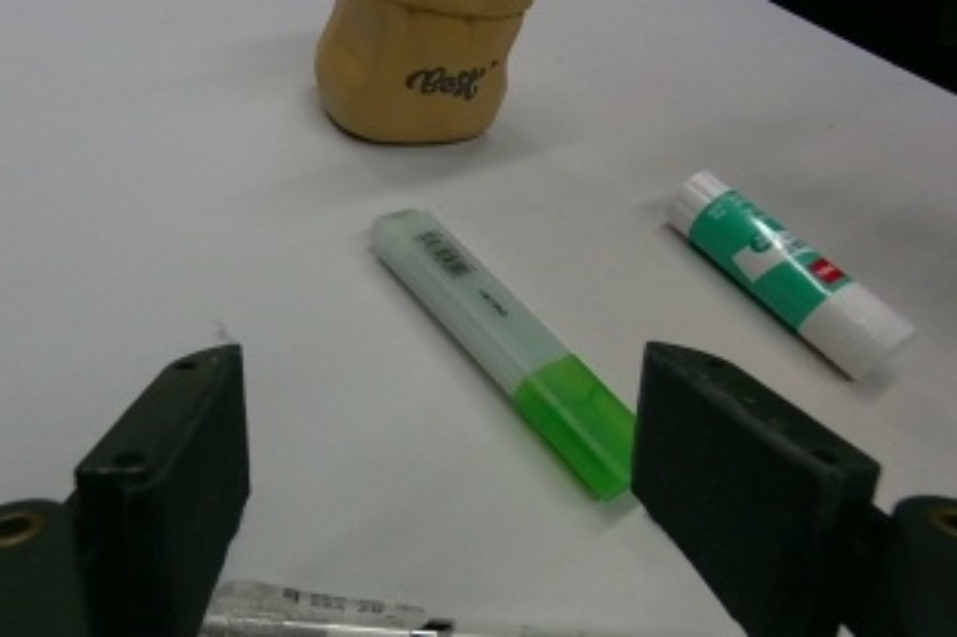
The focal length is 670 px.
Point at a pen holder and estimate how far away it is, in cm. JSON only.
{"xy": [410, 63], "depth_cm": 25.7}
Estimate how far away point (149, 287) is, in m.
0.209
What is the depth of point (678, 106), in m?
0.372
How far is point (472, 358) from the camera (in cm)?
21.4
